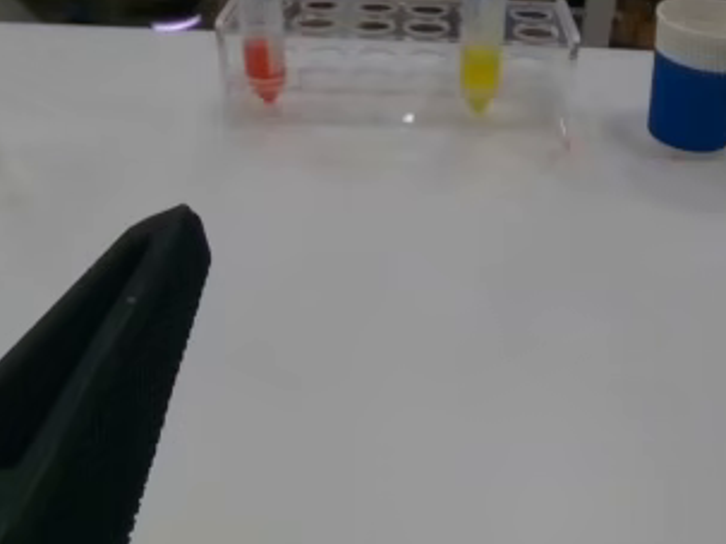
<question>how far between the spot at 80,118 and the spot at 401,305
In centimetres, please.</question>
<answer>30.1</answer>
<question>Determine whether the spot at 80,118 is positioned at a distance of less than 80 cm from the camera. Reply YES or NO.</question>
<answer>YES</answer>
<question>please estimate depth for the spot at 401,305
In centimetres, please.</question>
<answer>40.6</answer>
